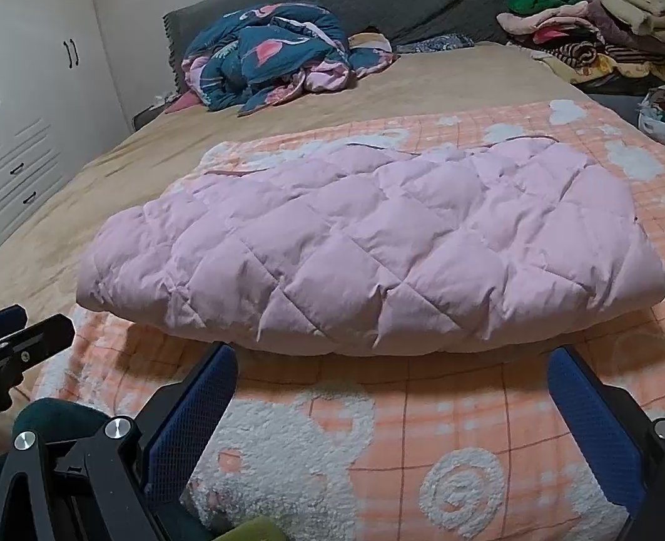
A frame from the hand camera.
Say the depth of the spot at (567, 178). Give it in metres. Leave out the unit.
0.300
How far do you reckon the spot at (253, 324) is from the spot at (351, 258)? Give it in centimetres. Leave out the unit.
9.7
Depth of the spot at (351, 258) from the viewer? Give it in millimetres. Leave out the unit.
296
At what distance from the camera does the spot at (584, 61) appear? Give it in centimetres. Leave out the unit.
125.6
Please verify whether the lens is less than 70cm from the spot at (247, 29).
no
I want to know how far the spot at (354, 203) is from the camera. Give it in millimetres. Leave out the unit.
344
